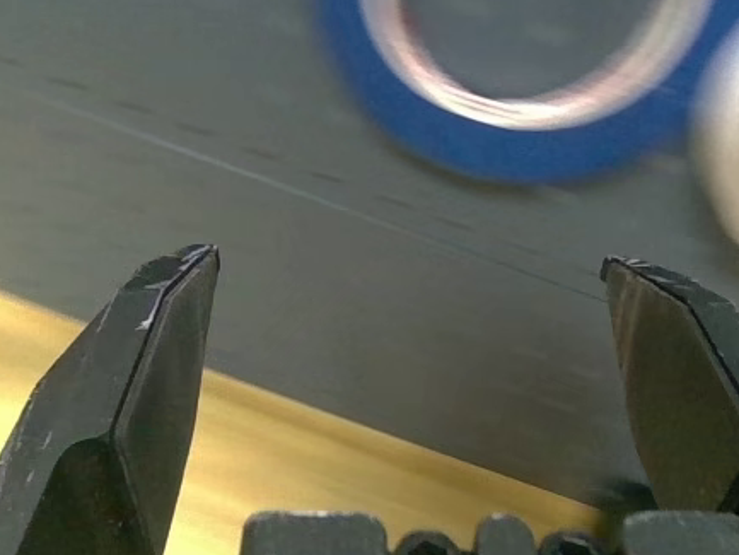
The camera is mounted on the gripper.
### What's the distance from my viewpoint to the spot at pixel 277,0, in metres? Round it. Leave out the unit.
0.20

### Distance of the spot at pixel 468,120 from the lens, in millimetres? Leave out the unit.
202

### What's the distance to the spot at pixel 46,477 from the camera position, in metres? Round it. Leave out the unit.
0.07

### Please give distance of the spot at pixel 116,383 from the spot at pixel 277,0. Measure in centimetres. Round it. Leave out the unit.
15

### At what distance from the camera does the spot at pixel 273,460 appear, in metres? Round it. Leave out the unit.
0.30

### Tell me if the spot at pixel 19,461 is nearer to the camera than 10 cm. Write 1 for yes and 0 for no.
1

